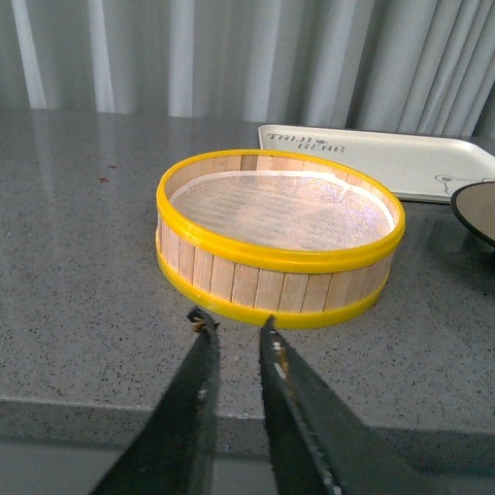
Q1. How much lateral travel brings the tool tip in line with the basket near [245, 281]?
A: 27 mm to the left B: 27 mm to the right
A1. B

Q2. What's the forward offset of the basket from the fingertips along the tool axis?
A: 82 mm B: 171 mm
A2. B

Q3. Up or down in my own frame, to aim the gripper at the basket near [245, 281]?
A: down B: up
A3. A

